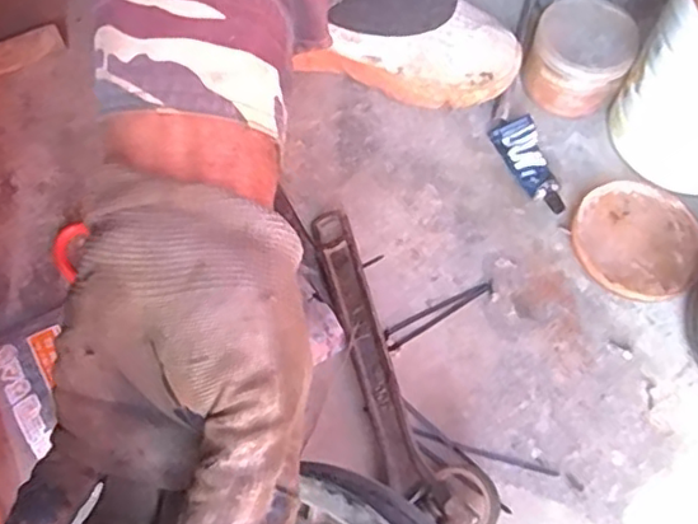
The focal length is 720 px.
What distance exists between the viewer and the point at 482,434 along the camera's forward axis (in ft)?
1.670

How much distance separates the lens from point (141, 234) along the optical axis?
9.50 inches

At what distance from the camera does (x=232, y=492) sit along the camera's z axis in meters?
0.215

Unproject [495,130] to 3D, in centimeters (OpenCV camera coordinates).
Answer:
(12.5, -11.3, 61.3)

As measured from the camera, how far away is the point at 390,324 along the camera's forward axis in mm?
542

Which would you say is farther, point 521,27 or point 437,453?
point 521,27

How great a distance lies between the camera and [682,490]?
0.492 metres

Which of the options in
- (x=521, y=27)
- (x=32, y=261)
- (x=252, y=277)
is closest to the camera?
(x=252, y=277)

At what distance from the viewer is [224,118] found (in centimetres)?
25.9

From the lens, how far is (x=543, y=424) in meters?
0.511

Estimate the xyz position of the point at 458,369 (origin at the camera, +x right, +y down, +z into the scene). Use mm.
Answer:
(79, 77, 531)

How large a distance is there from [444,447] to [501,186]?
0.220 metres

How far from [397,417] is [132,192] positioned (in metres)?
0.297

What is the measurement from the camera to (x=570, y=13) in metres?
0.594

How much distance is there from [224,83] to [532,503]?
1.189 feet

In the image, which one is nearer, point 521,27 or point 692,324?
point 692,324

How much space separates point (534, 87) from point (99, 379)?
0.484 m

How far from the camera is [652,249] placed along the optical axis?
56.5 cm

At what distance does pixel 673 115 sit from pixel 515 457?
0.279 meters

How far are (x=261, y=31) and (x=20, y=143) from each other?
0.419 metres

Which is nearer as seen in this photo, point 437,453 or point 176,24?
point 176,24

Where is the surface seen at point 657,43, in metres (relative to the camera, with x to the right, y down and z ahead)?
(0.225, -0.160, 0.521)

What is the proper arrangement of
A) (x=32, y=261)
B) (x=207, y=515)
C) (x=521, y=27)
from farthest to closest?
(x=521, y=27), (x=32, y=261), (x=207, y=515)
